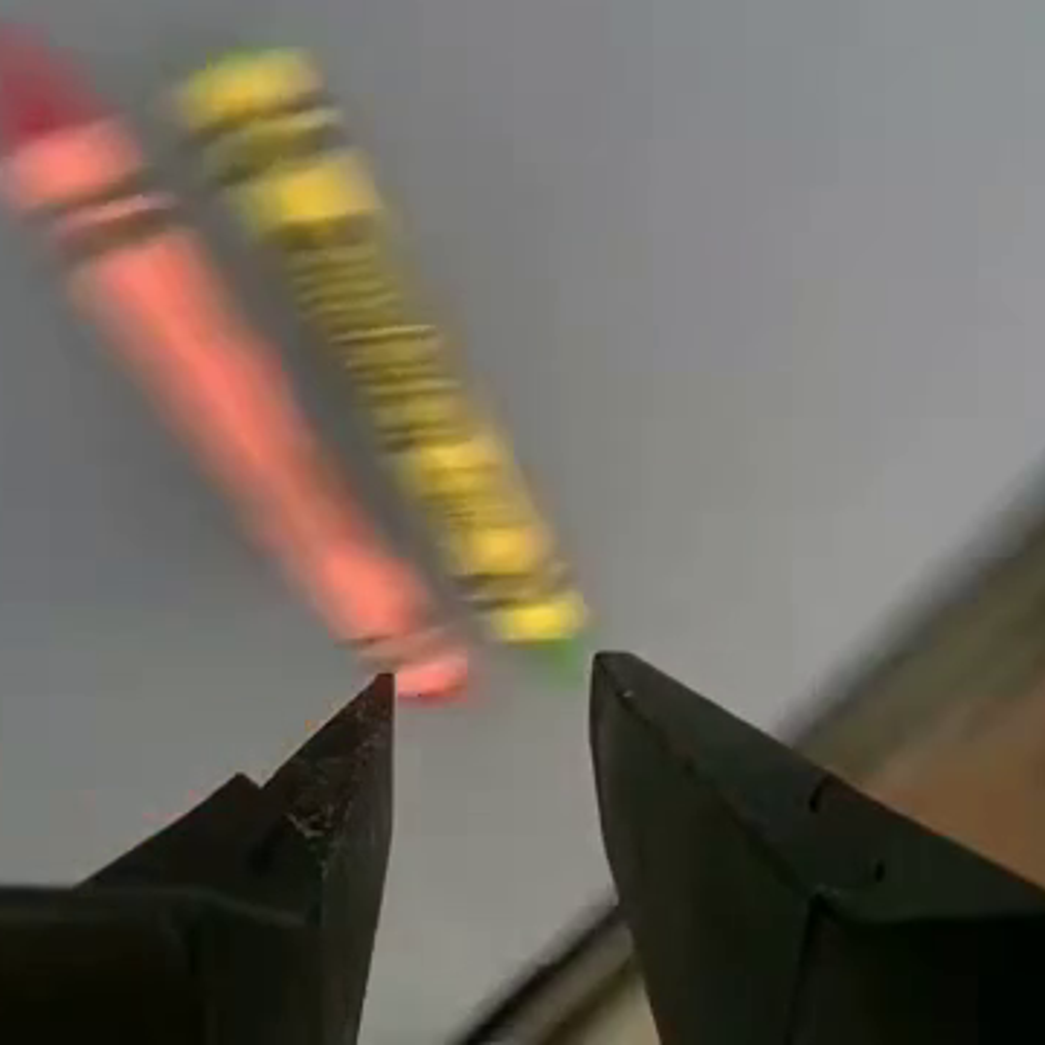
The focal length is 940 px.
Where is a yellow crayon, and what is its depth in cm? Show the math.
Position in the image: (381, 332)
Endpoints: (224, 56), (538, 646)
Size in pixels = sqrt((538 - 224)^2 + (646 - 56)^2) = 668 px
Real size ≈ 7.9 cm
Distance from the camera = focal length * real size / size in pixels = 940 * 7.9 / 668 = 11.1 cm
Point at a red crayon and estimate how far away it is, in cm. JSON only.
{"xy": [207, 346], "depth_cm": 10.3}
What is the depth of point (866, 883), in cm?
5.7
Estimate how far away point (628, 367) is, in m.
0.123
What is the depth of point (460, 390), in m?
0.117
